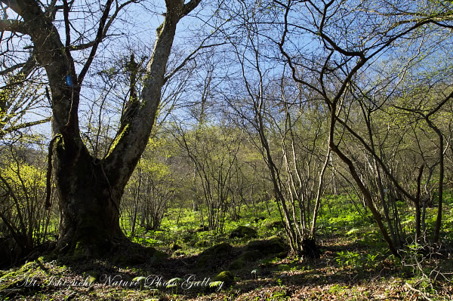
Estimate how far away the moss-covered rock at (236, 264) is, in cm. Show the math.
Endpoints: (228, 266), (245, 261)
Actual size ≈ 26.8 cm
Size in the image = √((245 - 228)² + (266 - 261)²) = 18 px
Focal length ≈ 260 px
Depth = focal length · actual size / size in the image = 260 · 26.8 / 18 = 387.1 cm
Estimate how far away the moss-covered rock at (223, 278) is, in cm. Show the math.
Endpoints: (213, 279), (234, 279)
Actual size ≈ 26.0 cm
Size in the image = 234 - 213 = 21 px
Depth = focal length · actual size / size in the image = 260 · 26.0 / 21 = 321.9 cm
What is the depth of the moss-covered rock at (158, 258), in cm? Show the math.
Endpoints: (150, 257), (167, 257)
Actual size ≈ 29.5 cm
Size in the image = 167 - 150 = 17 px
Depth = focal length · actual size / size in the image = 260 · 29.5 / 17 = 451.2 cm
